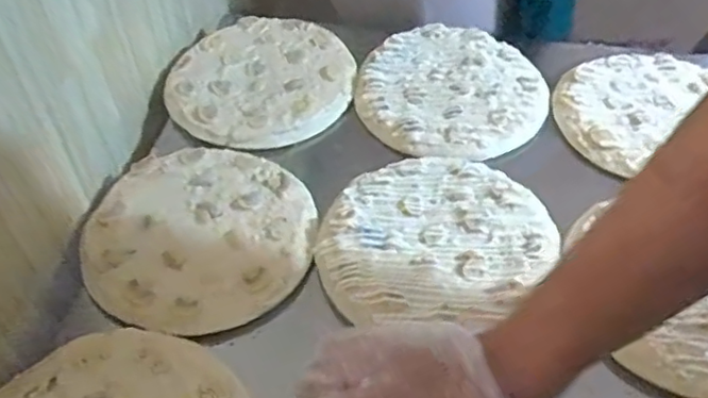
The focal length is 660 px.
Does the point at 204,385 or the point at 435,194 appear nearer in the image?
the point at 204,385

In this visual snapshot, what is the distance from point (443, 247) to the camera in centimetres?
55.2

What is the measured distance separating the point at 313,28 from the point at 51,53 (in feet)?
1.01

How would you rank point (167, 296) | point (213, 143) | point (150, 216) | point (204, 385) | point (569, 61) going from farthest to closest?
1. point (569, 61)
2. point (213, 143)
3. point (150, 216)
4. point (167, 296)
5. point (204, 385)

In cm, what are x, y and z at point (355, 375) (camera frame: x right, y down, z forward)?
(0.1, 7.4, 28.0)

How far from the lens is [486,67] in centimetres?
70.9

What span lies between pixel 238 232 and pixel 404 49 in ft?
0.97

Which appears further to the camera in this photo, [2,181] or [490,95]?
[490,95]

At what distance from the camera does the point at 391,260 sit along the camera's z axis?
0.54 m

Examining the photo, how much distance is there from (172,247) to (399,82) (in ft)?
0.97

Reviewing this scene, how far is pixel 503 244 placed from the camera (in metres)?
0.55

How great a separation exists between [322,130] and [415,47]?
0.15m

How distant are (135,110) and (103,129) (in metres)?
0.08

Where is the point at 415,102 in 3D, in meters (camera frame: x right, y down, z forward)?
(0.063, -0.099, 0.681)

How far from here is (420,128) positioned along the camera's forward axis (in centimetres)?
64.6

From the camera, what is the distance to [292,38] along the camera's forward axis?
29.35 inches

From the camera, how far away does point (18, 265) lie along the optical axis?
519 millimetres

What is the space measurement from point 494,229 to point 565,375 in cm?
26.8

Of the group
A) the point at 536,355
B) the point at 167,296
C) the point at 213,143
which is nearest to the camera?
the point at 536,355

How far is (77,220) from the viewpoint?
58.9cm

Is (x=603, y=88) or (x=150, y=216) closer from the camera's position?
(x=150, y=216)

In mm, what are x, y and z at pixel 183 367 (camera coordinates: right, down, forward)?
(-124, 123, 482)

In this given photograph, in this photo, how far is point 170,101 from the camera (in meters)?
0.68
